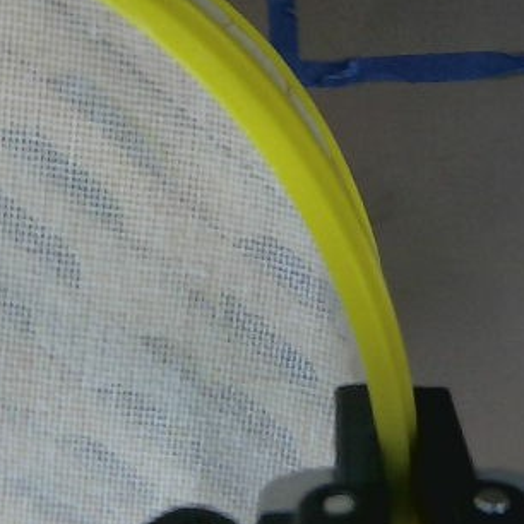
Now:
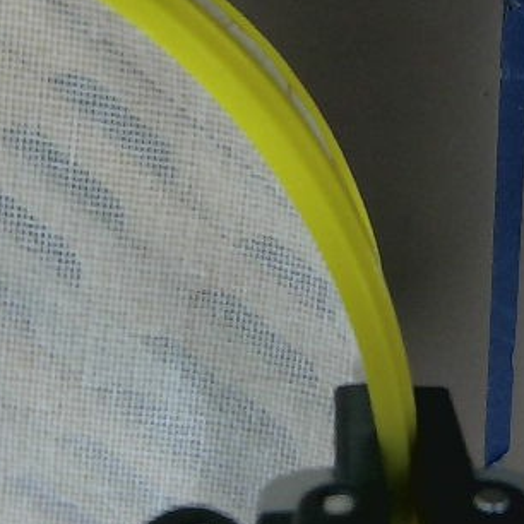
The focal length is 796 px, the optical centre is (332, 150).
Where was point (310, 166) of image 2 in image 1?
moved
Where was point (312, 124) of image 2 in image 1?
moved
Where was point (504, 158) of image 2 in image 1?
out of view
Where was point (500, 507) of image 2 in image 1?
on the gripper
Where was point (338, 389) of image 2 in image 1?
moved
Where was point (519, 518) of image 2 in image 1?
on the gripper
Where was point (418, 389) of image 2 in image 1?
on the gripper
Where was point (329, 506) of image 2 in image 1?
on the gripper
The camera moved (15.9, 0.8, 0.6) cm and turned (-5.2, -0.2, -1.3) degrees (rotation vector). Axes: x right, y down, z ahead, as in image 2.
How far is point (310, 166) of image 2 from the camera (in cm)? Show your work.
In image 1: it moved, so can't triangulate
Estimated depth ≈ 13.0 cm
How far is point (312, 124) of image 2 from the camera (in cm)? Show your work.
In image 1: it moved, so can't triangulate
Estimated depth ≈ 13.9 cm
